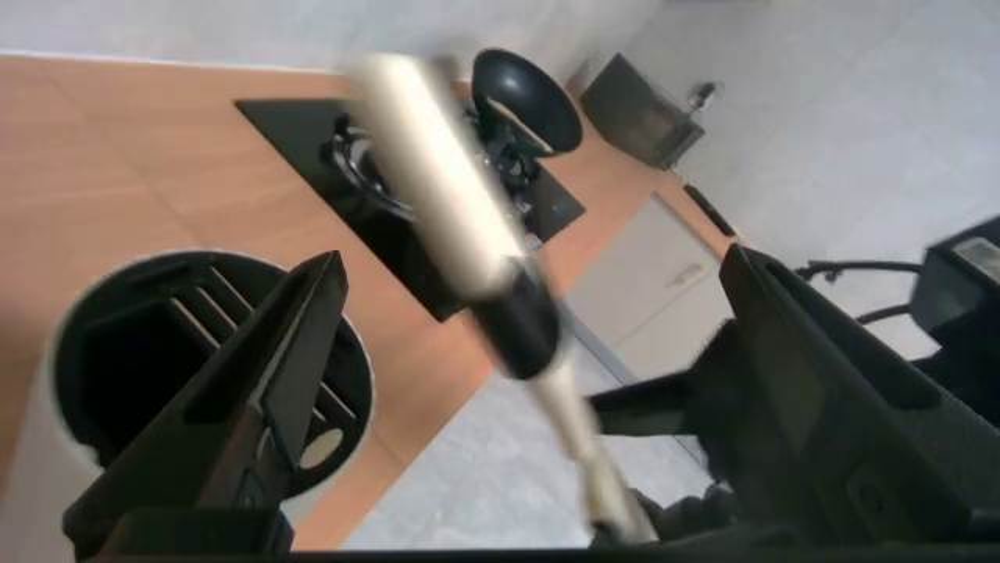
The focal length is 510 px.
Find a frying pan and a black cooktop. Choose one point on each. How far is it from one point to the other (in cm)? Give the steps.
Frying pan: at (539, 100), depth: about 112.3 cm
Black cooktop: at (292, 122), depth: about 73.8 cm
Difference across the image: about 42.8 cm
Depth difference = 112.3 - 73.8 = 38.5 cm
Distance = sqrt(difference across the image^2 + depth difference^2) = sqrt(42.8^2 + 38.5^2) = 57.6 cm
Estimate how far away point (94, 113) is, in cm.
52.4
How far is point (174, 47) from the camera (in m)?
0.646
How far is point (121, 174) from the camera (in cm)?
49.7
